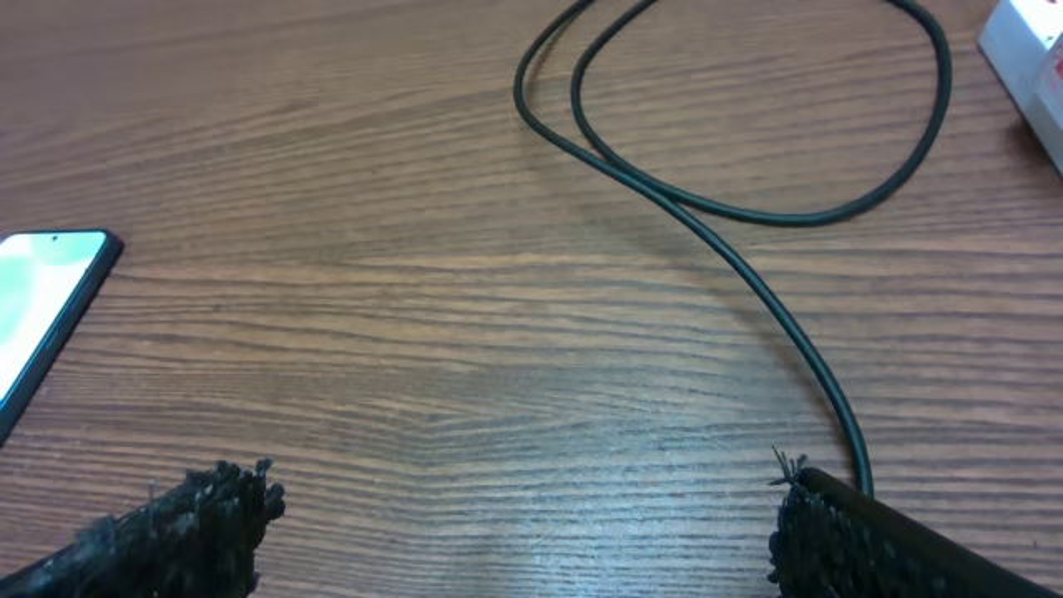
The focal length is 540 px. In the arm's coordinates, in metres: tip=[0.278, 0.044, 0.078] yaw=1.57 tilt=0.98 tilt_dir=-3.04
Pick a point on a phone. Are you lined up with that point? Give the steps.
Phone: at (57, 263)
Where the gripper would land if it went straight down: (572, 551)
Error right in the picture ≈ -0.261 m
Error up in the picture ≈ 0.137 m
Picture right, in the arm's axes = (cos(yaw), sin(yaw)) = (cos(1.57), sin(1.57)) = (0.001, 1.000)
Picture up, in the arm's axes = (-sin(yaw), cos(yaw)) = (-1.000, 0.001)
Move = error right × picture right + error up × picture up = -0.261 × (0.001, 1.000) + 0.137 × (-1.000, 0.001) = (-0.137, -0.261) m
New position = tip + move = (0.278, 0.044) + (-0.137, -0.261) = (0.141, -0.217) m
Distance to move = √((-0.137)² + (-0.261)²) = 0.295 m
Lined up (within 0.02 m)? 0.295 ≥ 0.02, so no
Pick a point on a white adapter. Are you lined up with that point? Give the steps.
White adapter: at (1020, 40)
Where the gripper would land if it went straight down: (572, 551)
Error right in the picture ≈ 0.198 m
Error up in the picture ≈ 0.189 m
Picture right, in the arm's axes = (cos(yaw), sin(yaw)) = (cos(1.57), sin(1.57)) = (0.001, 1.000)
Picture up, in the arm's axes = (-sin(yaw), cos(yaw)) = (-1.000, 0.001)
Move = error right × picture right + error up × picture up = 0.198 × (0.001, 1.000) + 0.189 × (-1.000, 0.001) = (-0.189, 0.198) m
New position = tip + move = (0.278, 0.044) + (-0.189, 0.198) = (0.089, 0.242) m
Distance to move = √((-0.189)² + 0.198²) = 0.274 m
Lined up (within 0.02 m)? 0.274 ≥ 0.02, so no
